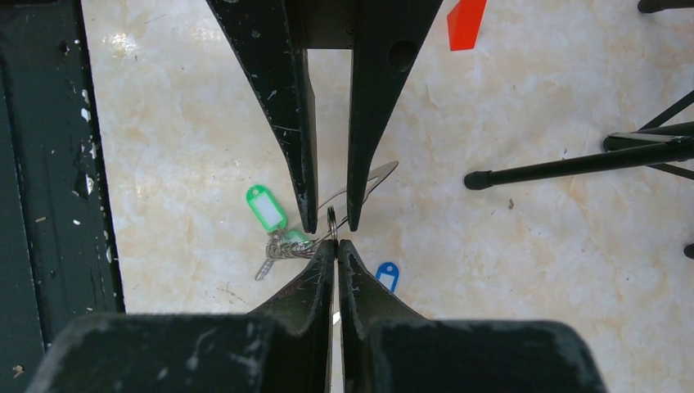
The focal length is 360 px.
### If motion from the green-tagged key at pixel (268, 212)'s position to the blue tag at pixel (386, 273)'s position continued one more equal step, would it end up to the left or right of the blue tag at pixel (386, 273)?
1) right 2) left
1

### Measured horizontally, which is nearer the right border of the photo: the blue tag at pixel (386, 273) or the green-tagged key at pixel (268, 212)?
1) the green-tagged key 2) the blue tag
2

